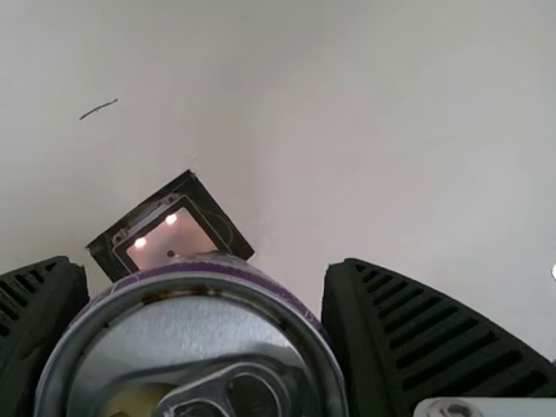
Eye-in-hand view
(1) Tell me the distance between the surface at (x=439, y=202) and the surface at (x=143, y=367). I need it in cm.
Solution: About 24.2cm
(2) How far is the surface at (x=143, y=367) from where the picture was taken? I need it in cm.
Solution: About 9.1cm
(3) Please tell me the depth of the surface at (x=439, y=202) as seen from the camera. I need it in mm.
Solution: About 300mm
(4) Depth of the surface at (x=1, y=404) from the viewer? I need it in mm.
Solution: About 75mm
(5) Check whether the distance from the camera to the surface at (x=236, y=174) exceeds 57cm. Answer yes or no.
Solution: No
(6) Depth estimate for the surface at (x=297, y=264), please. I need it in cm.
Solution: About 28.0cm
